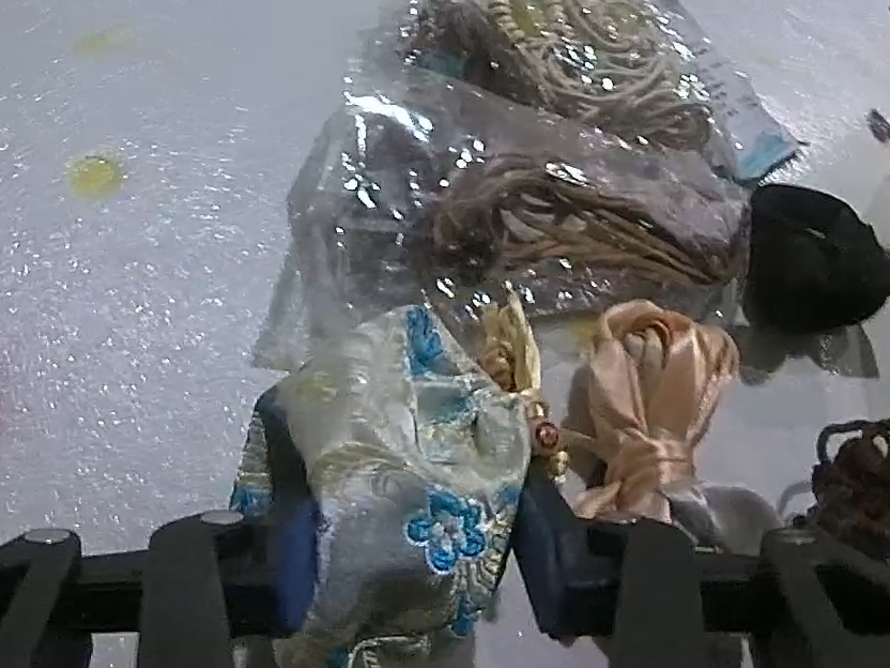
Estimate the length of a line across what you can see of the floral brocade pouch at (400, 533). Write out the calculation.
Physical span ≈ 5.6 cm
Endpoints: (344, 337), (434, 652)
Span in the image = √((434 − 344)² + (652 − 337)²) = 328 px
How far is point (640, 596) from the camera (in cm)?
8.0
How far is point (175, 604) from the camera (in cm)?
7.7
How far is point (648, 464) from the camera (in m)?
0.204
